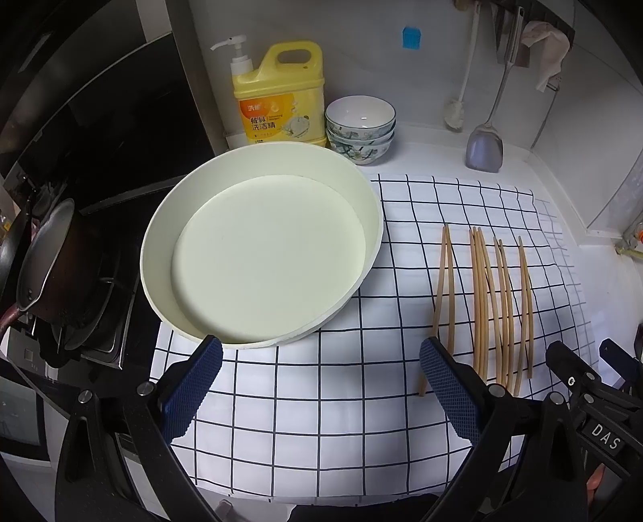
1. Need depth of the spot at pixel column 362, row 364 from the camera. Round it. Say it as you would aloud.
Twenty-five centimetres.
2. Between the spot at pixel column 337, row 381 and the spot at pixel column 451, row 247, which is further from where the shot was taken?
The spot at pixel column 451, row 247.
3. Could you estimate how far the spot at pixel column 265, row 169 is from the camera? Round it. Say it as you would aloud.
Thirty-six centimetres.
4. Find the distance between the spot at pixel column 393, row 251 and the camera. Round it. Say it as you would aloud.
Thirty-two centimetres.
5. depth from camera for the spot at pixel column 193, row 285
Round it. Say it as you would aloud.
Twenty-eight centimetres.
